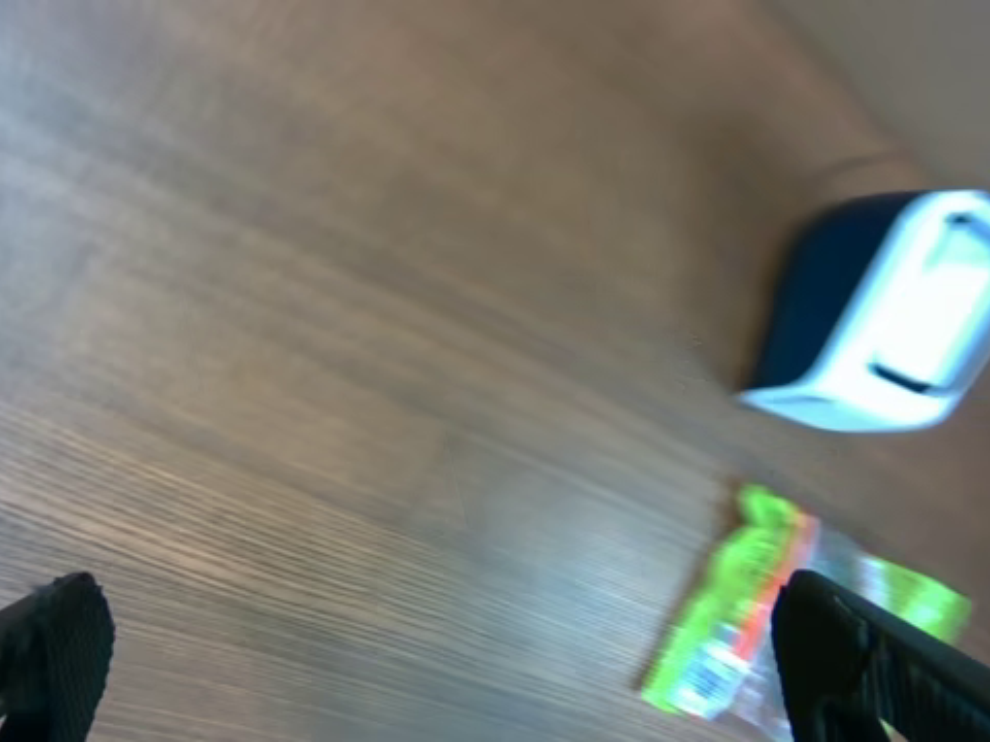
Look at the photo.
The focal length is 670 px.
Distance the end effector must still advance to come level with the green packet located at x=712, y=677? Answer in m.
0.170

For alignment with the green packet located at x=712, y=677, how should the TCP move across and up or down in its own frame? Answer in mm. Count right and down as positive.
(139, 222)

